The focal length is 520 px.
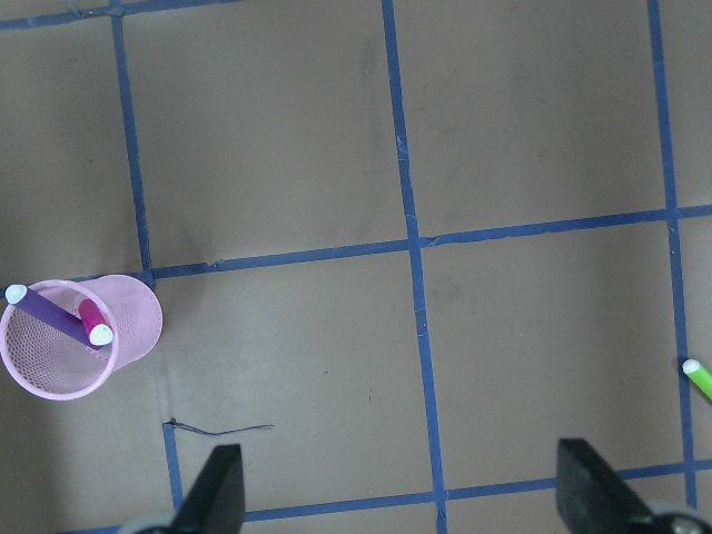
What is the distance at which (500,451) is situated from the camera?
0.49m

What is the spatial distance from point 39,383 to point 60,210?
0.17m

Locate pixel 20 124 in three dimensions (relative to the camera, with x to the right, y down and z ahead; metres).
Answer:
(-0.309, -0.131, 0.471)

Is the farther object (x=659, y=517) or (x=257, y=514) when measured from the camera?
(x=257, y=514)

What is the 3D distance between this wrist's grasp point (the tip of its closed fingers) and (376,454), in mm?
349

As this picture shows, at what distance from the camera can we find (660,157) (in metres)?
0.47

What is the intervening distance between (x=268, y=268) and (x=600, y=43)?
1.193 ft

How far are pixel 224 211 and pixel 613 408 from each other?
0.41 m

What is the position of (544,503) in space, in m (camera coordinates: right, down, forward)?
(0.177, 0.224, 0.490)

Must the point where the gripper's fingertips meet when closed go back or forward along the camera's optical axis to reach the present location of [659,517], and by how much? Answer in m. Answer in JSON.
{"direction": "back", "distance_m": 0.055}

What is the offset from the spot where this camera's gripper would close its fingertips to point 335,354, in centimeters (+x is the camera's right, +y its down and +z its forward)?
(-3.3, 2.4, 32.3)

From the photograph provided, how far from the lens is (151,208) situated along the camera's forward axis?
47.5 centimetres

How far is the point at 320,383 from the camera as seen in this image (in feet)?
1.59

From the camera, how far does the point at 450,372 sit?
0.48 m

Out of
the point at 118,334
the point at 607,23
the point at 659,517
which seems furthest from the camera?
the point at 607,23

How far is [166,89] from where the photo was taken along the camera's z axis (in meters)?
0.47

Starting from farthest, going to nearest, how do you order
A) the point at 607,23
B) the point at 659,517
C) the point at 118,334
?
the point at 607,23 > the point at 118,334 > the point at 659,517

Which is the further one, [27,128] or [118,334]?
[27,128]

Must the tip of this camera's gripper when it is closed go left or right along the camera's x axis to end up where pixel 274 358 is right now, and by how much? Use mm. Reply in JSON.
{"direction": "left", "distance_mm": 90}

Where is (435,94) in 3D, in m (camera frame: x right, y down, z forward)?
(0.070, -0.157, 0.469)

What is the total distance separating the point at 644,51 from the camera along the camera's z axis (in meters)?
0.47

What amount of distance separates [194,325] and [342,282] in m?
0.14

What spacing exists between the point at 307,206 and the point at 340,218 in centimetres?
3.3

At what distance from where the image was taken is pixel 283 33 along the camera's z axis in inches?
18.34

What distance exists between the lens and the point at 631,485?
0.49 meters

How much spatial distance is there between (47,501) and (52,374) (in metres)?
0.17

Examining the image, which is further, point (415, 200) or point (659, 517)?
point (415, 200)
